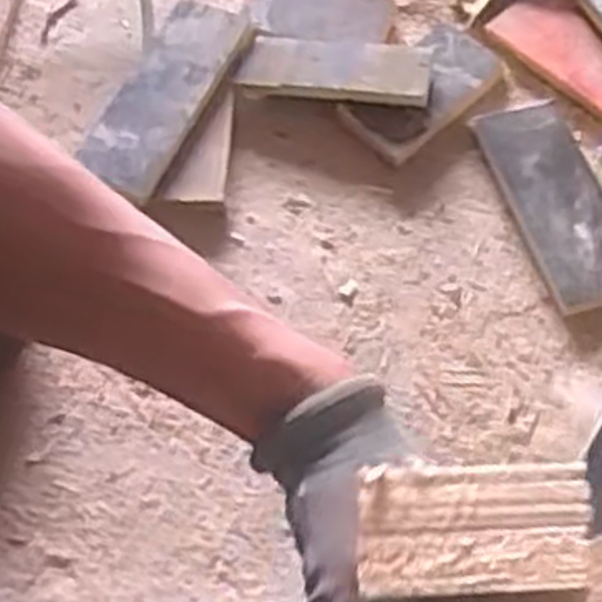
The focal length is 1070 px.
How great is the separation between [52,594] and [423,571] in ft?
1.453

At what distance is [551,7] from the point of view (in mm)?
795

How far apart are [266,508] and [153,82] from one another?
31.1 centimetres

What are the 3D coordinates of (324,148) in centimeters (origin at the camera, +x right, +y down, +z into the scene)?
(1.6, -10.8, 75.5)

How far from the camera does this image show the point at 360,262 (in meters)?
0.712

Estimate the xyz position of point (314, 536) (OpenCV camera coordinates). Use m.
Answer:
(0.005, 0.082, 0.401)

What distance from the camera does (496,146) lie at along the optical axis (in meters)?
0.736

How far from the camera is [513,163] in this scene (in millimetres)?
730

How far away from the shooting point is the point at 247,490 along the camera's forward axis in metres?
0.644

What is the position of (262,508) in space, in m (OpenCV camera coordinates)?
(-0.021, 0.116, 0.639)

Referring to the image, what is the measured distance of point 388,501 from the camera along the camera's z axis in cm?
23.0

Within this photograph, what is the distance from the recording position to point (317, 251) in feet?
2.359

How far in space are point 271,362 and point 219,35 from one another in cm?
41.8

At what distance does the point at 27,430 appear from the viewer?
2.198 feet

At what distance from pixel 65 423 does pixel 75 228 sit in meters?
0.279

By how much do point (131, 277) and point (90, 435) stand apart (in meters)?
0.269

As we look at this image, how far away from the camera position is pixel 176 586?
0.622m
